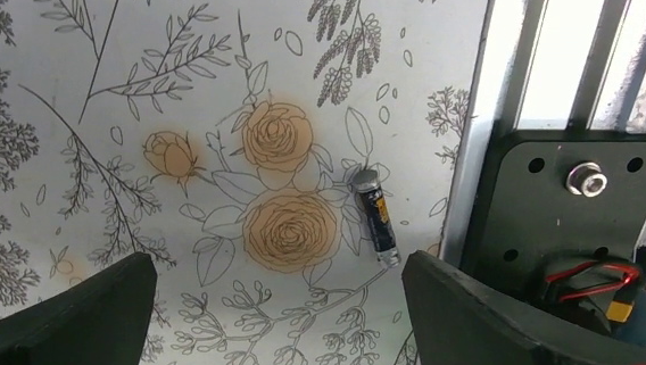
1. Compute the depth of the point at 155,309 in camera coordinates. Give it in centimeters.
20.6
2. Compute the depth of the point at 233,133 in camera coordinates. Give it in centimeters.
17.9
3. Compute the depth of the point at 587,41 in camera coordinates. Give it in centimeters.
18.5
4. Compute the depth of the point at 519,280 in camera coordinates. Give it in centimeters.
21.6
